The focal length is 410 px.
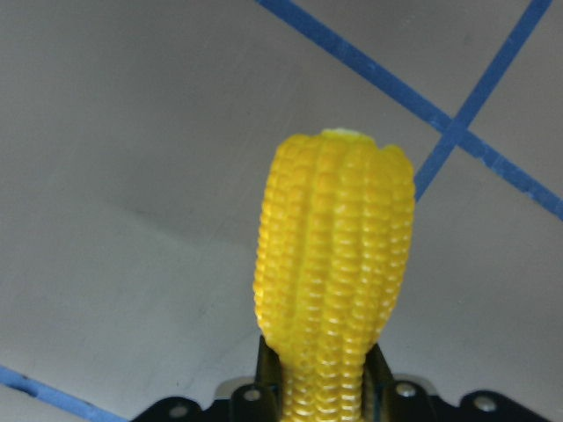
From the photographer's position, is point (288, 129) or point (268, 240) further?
point (288, 129)

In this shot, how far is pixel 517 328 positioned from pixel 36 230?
0.929 feet

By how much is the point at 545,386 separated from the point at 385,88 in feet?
0.73

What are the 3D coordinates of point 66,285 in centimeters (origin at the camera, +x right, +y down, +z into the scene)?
(-11.5, 3.9, 21.3)

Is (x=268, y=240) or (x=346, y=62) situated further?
(x=346, y=62)

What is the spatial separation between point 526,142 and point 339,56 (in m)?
0.12

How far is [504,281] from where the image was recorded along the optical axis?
0.805ft

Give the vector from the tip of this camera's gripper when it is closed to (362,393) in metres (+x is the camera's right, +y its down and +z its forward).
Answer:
(0.014, 0.004, -0.023)

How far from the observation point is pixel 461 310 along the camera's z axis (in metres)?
0.25

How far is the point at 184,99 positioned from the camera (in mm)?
200

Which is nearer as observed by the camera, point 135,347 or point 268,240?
point 268,240

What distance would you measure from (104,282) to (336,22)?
0.18 meters

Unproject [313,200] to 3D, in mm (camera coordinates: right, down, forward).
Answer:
(9, -3, 126)

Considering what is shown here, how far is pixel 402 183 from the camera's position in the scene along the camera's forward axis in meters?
0.13

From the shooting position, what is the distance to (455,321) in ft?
0.81

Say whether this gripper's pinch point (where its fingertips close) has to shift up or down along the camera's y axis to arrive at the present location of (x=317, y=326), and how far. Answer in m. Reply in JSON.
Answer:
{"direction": "up", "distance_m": 0.021}

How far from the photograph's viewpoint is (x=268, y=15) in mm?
196

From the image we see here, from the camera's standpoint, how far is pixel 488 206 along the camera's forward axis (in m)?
0.23

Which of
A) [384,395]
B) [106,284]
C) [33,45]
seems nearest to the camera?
[384,395]

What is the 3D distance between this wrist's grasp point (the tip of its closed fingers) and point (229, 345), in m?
0.09

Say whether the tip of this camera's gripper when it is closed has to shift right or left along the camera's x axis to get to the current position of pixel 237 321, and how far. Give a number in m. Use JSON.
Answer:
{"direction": "left", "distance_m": 0.039}

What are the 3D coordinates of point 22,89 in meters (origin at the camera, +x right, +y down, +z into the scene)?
(-0.123, -0.057, 0.190)

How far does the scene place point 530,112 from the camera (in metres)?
0.22

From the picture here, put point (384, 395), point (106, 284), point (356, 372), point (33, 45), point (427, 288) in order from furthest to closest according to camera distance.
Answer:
1. point (427, 288)
2. point (106, 284)
3. point (33, 45)
4. point (356, 372)
5. point (384, 395)

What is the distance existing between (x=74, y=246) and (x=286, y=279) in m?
0.14

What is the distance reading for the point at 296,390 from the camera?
13.5 cm

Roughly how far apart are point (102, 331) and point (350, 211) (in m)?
0.17
